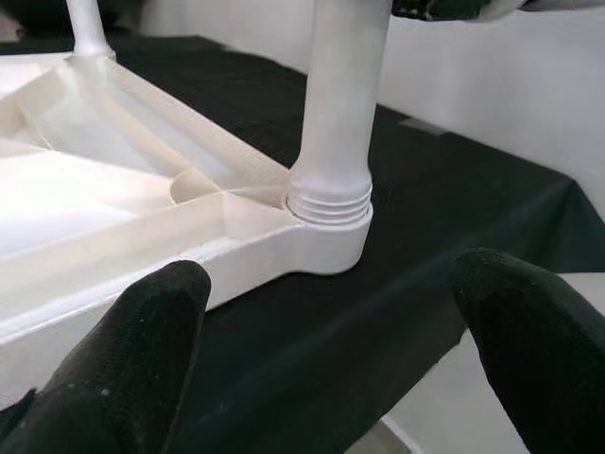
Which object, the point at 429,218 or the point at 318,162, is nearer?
the point at 318,162

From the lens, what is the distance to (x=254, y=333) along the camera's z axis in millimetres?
203

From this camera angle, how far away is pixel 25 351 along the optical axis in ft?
0.496

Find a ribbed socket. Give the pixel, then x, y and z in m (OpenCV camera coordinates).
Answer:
(328, 203), at (0.014, -0.013, 0.227)

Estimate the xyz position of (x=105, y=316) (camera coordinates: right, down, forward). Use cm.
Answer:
(-3.7, 1.7, 7.1)

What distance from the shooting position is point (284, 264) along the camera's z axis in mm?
231

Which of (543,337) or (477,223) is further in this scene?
(477,223)

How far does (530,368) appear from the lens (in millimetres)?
71

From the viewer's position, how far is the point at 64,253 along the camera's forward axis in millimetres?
176

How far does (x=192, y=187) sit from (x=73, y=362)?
21.2 centimetres

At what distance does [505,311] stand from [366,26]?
163 millimetres

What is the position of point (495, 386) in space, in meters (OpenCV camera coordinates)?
(0.040, 0.034, 0.081)

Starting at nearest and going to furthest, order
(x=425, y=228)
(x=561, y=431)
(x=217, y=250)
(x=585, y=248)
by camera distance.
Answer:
(x=561, y=431), (x=217, y=250), (x=425, y=228), (x=585, y=248)

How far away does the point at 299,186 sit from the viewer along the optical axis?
0.235 metres

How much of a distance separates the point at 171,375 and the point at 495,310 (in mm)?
66

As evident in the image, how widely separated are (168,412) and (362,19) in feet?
0.620

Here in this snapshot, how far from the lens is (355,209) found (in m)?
0.227

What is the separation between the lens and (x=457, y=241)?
308 millimetres
